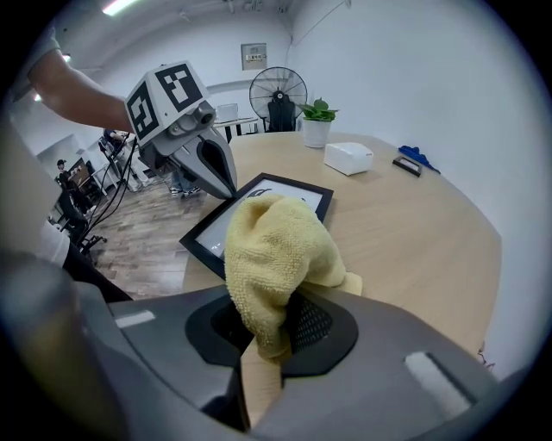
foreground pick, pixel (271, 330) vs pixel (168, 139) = Pixel (271, 330).
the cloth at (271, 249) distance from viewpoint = 7 cm.
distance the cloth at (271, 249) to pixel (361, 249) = 14 cm.
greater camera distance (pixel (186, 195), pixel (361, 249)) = Pixel (186, 195).
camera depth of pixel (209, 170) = 16 cm.
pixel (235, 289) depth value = 6 cm.
